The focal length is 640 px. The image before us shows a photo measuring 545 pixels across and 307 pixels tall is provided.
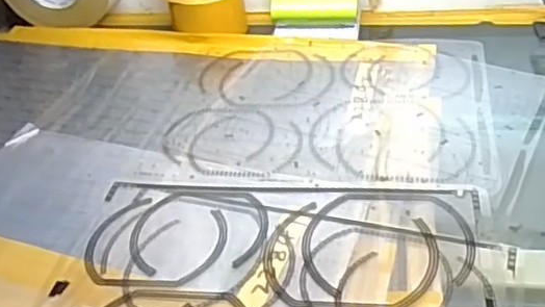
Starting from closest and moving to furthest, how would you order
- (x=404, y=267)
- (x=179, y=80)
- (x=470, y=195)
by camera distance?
1. (x=404, y=267)
2. (x=470, y=195)
3. (x=179, y=80)

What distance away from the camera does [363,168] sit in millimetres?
524

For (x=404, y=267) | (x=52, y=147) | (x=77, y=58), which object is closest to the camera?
(x=404, y=267)

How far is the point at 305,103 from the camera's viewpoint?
611mm

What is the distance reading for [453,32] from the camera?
763 mm

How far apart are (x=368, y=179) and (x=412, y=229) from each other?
0.06 metres

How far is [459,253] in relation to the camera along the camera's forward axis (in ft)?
1.44

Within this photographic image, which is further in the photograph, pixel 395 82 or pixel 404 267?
pixel 395 82

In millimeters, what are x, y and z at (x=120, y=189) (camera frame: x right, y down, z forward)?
(-123, 29, 538)

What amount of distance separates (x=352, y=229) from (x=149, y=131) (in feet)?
0.77

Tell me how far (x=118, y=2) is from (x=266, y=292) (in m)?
0.52

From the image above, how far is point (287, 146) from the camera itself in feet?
1.85

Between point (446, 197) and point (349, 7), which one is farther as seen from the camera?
point (349, 7)

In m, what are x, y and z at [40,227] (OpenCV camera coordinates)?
(-0.177, 0.056, 0.512)

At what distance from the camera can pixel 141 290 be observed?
0.45 m

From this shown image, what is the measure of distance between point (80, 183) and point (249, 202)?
147 mm

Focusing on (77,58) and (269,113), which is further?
(77,58)

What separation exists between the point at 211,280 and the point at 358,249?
0.10m

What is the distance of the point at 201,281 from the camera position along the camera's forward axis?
44.8cm

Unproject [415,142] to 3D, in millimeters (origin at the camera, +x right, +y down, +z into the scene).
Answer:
(122, -10, 540)

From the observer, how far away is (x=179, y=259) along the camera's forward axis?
0.47 meters

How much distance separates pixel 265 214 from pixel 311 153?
8.1cm

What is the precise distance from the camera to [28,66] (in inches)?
29.98
